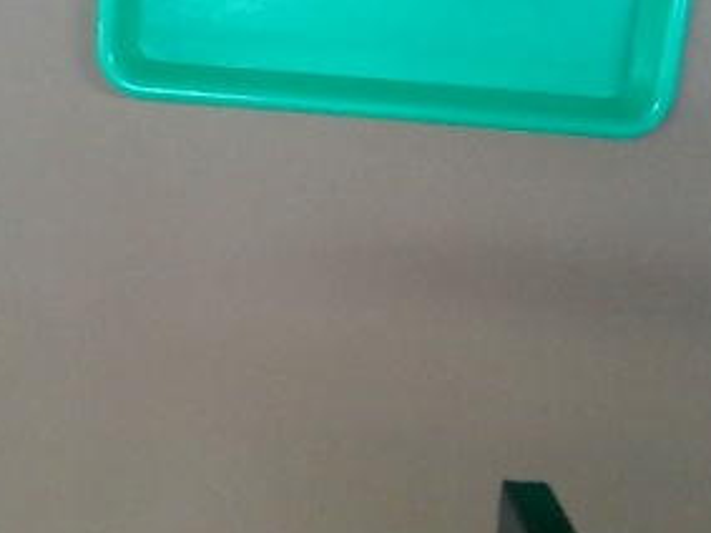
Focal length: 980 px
- Guess how far the point at <395, 496> is from the lens. Answer in millimetres. No need to be exact.
- approx. 679 mm
- Guess how far the point at <704, 426> is from the lens. Answer in millimetres. No need to be exact.
- approx. 667 mm
- Guess how far the point at <601, 89> is from the lens. Answer in millimetres. No need to be exact.
- approx. 593 mm
